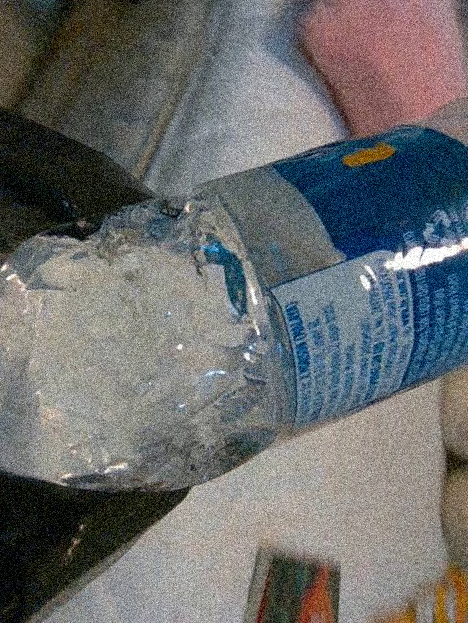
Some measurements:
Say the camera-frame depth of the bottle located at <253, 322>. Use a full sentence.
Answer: The estimated depth of the bottle located at <253, 322> from the camera is 6.4 centimetres.
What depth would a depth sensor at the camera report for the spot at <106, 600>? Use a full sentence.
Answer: From the lens, the spot at <106, 600> is about 26.3 centimetres away.
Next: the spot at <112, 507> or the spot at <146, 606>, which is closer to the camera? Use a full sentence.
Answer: In the depth comparison of the spot at <112, 507> and the spot at <146, 606>, the closer one is the spot at <112, 507>.
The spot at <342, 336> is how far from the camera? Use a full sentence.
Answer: Measured from the camera, the spot at <342, 336> is 6.7 centimetres away.
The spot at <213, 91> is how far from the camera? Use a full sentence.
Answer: The camera sees the spot at <213, 91> at a depth of 41.1 centimetres.
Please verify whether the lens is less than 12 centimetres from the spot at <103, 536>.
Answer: Yes
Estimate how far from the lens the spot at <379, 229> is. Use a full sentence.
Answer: Along the camera's viewing axis, the spot at <379, 229> is 6.7 centimetres out.
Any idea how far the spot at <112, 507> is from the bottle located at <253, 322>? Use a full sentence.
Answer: The distance of the spot at <112, 507> from the bottle located at <253, 322> is about 3.7 centimetres.
